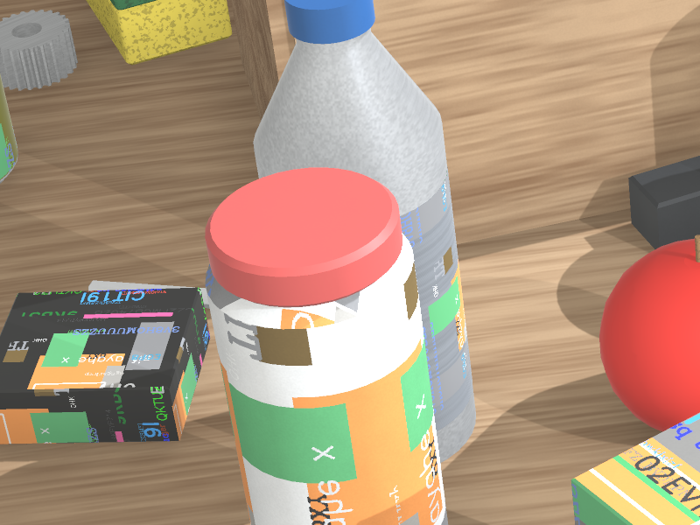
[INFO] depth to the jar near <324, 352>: 0.74 m.
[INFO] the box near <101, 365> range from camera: 0.91 m.
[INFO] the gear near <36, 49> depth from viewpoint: 1.15 m.
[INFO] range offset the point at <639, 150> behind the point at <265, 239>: 0.25 m.
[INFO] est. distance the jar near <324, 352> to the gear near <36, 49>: 0.46 m.
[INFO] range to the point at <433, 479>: 0.79 m.
